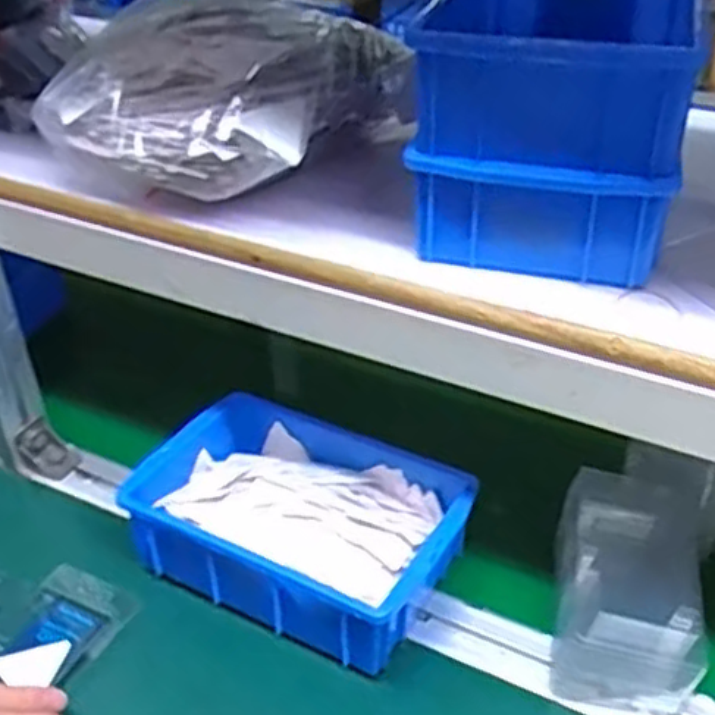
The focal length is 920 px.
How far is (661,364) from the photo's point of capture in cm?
42.9

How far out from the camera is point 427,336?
515mm

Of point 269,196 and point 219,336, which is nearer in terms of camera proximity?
point 269,196

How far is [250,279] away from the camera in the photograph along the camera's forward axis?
54.2cm

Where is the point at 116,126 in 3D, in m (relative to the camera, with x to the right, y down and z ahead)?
(-0.139, -0.133, 0.526)

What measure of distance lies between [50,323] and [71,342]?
5.1cm

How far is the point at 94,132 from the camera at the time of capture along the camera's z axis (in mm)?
534

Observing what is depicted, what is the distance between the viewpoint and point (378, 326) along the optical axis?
1.725 ft

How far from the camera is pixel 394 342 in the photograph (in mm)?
526

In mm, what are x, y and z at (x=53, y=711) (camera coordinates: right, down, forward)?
(-172, 201, 521)

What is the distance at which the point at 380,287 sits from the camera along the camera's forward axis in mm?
487

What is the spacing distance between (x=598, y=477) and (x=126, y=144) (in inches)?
13.95

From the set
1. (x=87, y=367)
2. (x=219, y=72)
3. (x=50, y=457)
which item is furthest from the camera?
(x=87, y=367)

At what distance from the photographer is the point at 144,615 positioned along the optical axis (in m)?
0.581

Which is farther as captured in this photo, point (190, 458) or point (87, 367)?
point (87, 367)

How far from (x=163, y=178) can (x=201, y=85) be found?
0.056 m

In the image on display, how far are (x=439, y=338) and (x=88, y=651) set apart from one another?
288 millimetres

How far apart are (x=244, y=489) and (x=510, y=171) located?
0.282 m

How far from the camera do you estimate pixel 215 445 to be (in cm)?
65.6

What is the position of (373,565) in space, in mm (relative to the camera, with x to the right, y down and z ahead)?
(10, 126, 557)

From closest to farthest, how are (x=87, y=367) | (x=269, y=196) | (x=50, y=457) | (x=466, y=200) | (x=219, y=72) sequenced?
(x=466, y=200) → (x=219, y=72) → (x=269, y=196) → (x=50, y=457) → (x=87, y=367)

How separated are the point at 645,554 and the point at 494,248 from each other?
0.231 metres

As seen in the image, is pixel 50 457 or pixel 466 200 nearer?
pixel 466 200
